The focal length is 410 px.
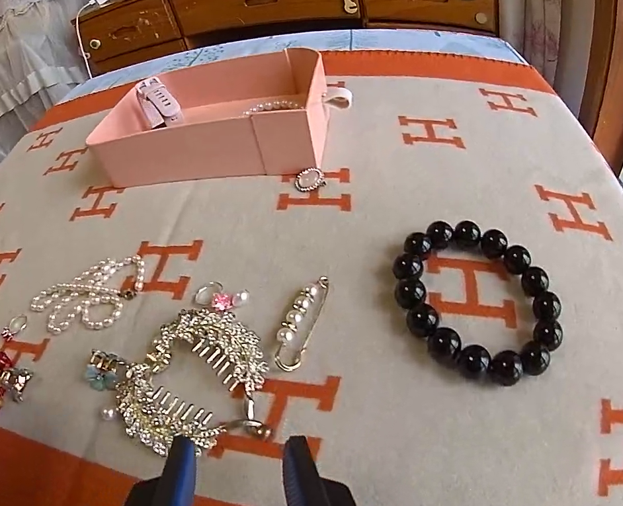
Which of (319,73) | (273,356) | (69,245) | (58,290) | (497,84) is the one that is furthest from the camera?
(497,84)

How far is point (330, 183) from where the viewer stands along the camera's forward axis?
0.868 feet

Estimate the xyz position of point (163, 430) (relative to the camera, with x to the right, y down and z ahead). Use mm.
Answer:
(-64, 77, 155)

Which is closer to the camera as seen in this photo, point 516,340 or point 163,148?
point 516,340

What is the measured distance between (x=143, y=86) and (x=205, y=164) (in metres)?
0.143

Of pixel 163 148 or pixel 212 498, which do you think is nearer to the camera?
pixel 212 498

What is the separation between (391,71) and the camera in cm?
38.4

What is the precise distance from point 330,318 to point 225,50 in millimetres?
469

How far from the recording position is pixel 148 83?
341 mm

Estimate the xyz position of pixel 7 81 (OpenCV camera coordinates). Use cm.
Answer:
(-98.0, -67.6, 102.3)

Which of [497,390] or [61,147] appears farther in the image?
[61,147]

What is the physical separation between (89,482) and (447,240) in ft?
0.712

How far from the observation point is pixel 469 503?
0.127 metres

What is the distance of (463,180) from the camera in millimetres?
256

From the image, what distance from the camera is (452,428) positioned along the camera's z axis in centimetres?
15.0

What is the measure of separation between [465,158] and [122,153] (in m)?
0.248

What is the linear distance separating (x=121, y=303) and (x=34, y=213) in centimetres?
18.7

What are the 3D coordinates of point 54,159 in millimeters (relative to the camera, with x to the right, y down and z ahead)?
(-275, -120, 379)

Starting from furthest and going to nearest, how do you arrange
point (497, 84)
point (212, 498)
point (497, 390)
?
1. point (497, 84)
2. point (497, 390)
3. point (212, 498)

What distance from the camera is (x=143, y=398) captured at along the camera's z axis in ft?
0.541

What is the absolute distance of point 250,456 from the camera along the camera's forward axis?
0.493 ft

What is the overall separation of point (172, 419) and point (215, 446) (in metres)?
0.023

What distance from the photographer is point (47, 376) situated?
188 millimetres
